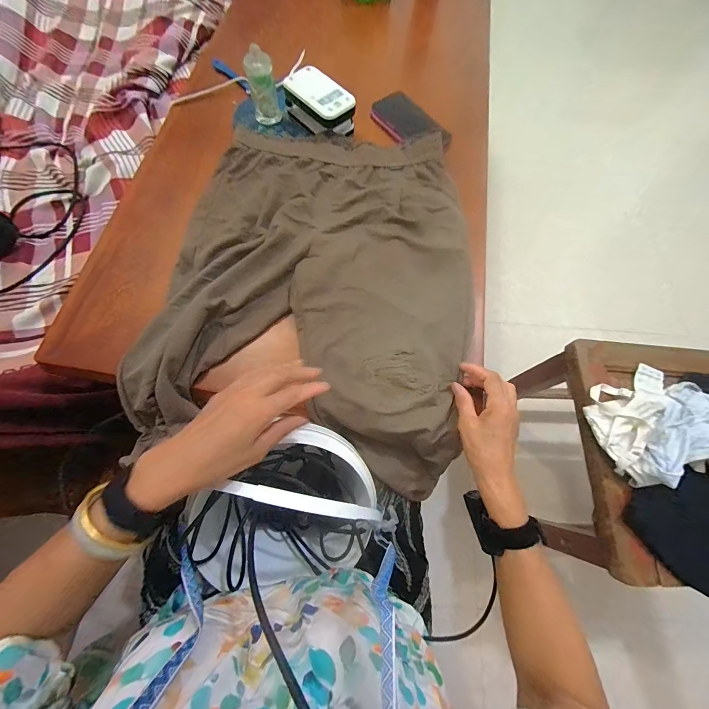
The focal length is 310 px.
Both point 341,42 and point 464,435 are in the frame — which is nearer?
point 464,435

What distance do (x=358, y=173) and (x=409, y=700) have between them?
0.65 meters

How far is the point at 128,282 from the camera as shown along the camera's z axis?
0.47m

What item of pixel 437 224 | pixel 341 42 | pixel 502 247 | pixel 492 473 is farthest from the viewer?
pixel 502 247

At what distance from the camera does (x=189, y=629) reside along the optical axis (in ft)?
0.85

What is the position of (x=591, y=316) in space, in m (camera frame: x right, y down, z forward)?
(0.815, -0.131, 1.071)

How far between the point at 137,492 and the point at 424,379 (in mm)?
332

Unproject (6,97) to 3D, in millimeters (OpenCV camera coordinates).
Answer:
(-780, -577, 700)

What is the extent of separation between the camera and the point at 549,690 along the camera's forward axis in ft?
0.93

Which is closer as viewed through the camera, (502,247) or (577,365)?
(577,365)

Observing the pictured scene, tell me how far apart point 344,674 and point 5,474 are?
0.49m

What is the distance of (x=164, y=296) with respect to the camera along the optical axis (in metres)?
0.48

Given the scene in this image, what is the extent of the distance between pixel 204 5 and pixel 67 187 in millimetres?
576

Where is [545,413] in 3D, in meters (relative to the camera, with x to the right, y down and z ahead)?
(0.566, 0.174, 0.924)

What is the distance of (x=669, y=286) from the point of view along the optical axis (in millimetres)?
1106

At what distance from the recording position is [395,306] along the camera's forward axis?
471mm

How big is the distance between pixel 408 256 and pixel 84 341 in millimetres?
486

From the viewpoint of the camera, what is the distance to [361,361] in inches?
17.03

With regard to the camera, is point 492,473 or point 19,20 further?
point 19,20

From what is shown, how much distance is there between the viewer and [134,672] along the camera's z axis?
223 mm

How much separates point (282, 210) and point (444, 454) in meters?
0.44

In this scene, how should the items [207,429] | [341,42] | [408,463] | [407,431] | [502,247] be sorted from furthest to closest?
[502,247] → [341,42] → [408,463] → [407,431] → [207,429]

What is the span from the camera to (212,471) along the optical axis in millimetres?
262
